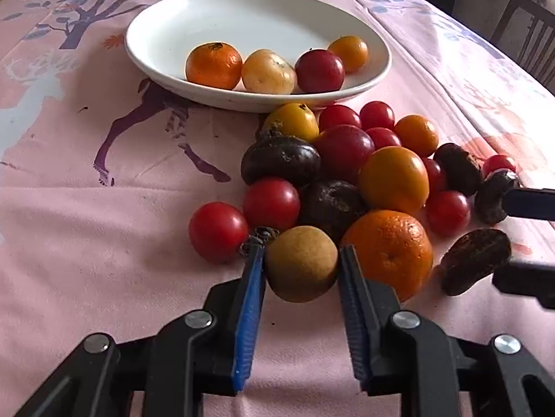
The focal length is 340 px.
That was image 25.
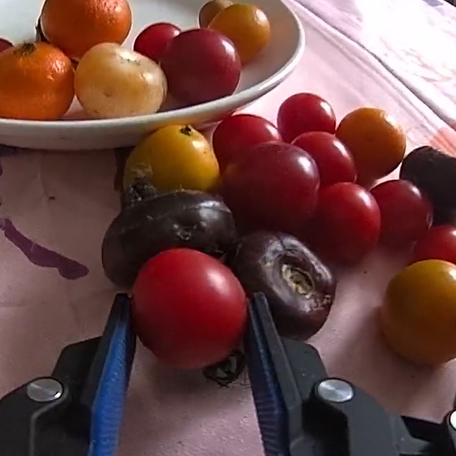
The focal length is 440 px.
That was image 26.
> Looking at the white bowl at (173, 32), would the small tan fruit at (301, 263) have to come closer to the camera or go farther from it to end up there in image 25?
farther
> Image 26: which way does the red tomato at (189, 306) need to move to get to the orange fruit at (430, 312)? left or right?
right
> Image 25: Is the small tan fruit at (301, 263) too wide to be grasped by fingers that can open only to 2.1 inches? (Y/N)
N
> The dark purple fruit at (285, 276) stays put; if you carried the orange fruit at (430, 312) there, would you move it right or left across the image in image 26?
left
